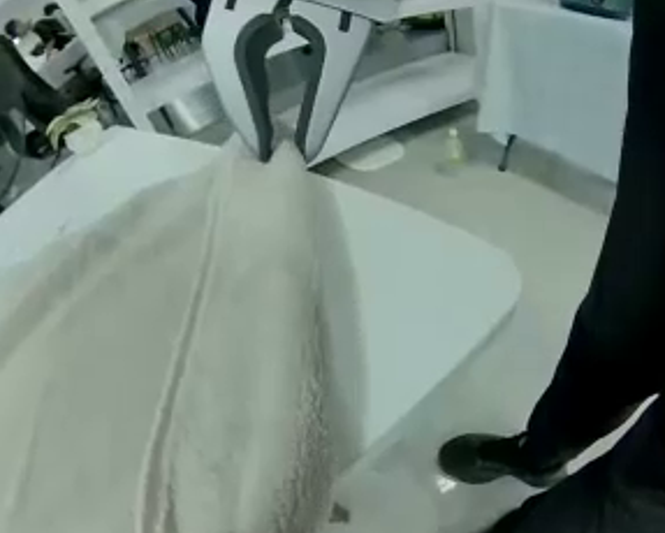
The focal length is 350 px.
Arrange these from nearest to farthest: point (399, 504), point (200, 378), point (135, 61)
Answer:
point (200, 378), point (399, 504), point (135, 61)

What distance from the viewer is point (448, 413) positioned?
866 mm

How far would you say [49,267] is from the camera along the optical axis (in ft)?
0.75

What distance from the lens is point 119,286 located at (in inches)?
7.45

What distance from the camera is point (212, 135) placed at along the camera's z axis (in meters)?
1.89

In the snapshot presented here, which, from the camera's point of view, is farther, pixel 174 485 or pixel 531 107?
pixel 531 107

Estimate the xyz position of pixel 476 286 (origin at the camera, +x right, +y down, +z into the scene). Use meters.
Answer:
(0.061, 0.006, 0.151)

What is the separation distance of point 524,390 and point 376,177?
1033mm

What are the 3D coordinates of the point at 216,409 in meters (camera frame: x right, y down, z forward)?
(-0.042, 0.052, 0.116)

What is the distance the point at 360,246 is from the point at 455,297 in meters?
0.05

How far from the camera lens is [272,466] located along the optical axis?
10.1 cm

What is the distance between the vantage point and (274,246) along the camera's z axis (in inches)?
6.86

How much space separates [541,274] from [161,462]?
1261 millimetres

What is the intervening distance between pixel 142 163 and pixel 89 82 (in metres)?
2.04

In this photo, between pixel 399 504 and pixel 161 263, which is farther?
pixel 399 504

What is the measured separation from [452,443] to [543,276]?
2.105ft

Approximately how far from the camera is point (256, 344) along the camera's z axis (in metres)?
0.13

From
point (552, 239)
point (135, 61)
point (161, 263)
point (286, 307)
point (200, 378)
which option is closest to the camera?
point (200, 378)

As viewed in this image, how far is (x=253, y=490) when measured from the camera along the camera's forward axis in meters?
0.09

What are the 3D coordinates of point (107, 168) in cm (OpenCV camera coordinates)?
(-27.2, -14.1, 39.6)

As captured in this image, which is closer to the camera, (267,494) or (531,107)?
(267,494)

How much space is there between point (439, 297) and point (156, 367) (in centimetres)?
12.7

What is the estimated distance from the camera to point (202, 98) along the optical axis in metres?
2.04
